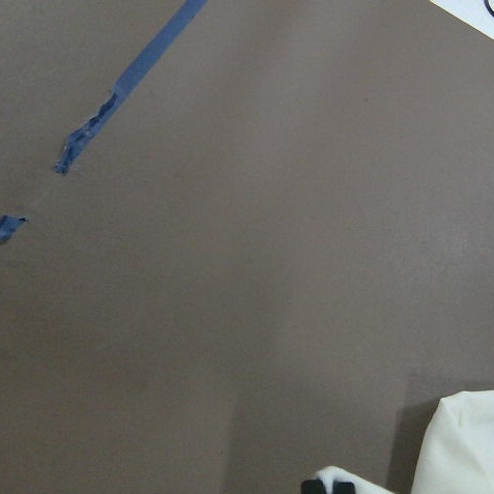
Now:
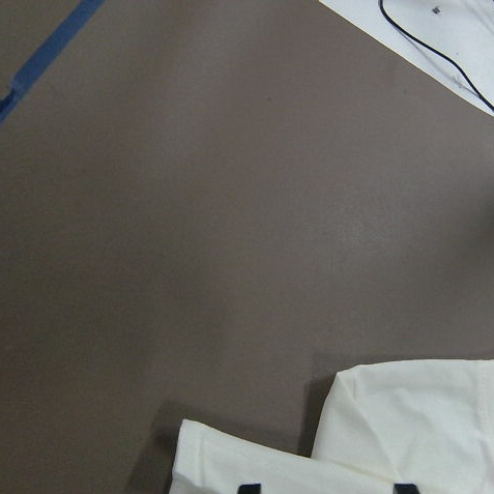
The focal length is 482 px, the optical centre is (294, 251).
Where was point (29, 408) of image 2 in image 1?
[116, 411]
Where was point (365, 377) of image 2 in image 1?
[470, 406]
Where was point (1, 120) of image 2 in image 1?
[102, 124]
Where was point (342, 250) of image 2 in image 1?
[443, 261]
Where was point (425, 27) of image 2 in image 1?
out of view
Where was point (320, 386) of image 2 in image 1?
[417, 412]
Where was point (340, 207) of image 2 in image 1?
[441, 214]
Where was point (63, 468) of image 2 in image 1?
[145, 476]
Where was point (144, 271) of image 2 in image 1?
[233, 277]
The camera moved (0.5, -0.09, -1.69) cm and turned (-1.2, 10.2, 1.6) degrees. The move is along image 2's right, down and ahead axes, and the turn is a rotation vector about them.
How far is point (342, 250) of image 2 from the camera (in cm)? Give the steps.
Match in image 1: (443, 261)
Lens distortion: small
With the camera's turn undone = (443, 261) rotated by (1.2, -10.2, -1.6) degrees = (353, 248)
Shift in x = 353 - 342 = 11 px
Pixels from centre = 353 - 294 = 59 px
Depth = (focal length * move right - pixels from centre * move ahead) / shift = (482 * 0.5 - 59 * (-1.69)) / 11 = (241 - (-99.71)) / 11 = 340.71 / 11 = 31.0 cm
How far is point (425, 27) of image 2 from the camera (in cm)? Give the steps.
Match in image 1: out of view, so can't triangulate
Depth ≈ 60.4 cm
